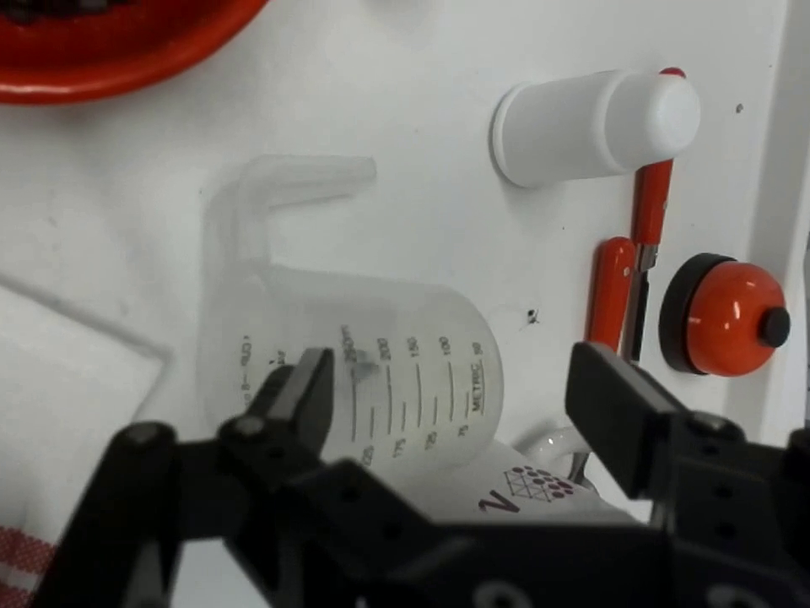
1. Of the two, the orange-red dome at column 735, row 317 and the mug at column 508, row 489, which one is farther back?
the orange-red dome
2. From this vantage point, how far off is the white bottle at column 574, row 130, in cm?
around 23.8 cm
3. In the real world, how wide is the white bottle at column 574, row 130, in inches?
around 1.6 in
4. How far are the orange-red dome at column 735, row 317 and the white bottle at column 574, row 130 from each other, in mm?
around 166 mm
